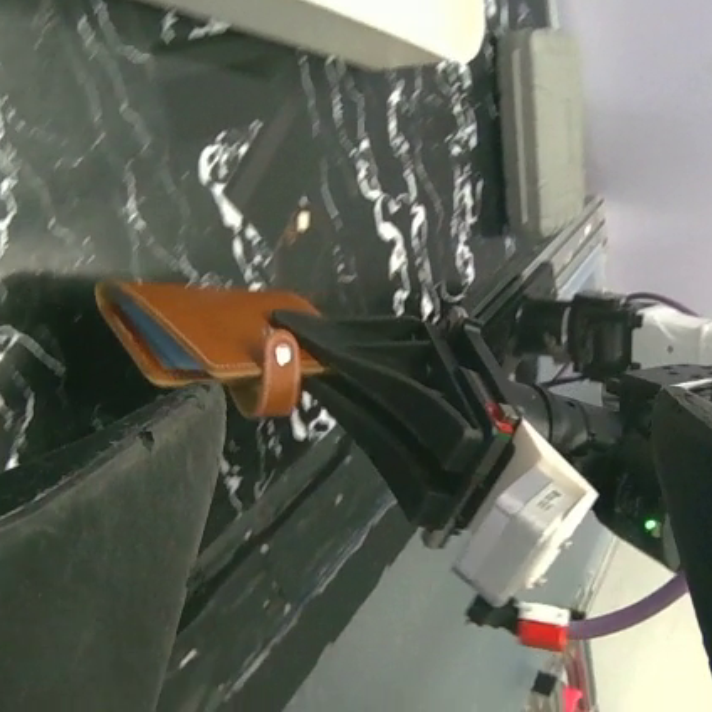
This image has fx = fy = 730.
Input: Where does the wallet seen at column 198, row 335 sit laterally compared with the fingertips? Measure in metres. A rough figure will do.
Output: Approximately 0.10 m left.
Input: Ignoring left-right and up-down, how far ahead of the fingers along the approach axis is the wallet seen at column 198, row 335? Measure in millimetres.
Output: 112 mm.
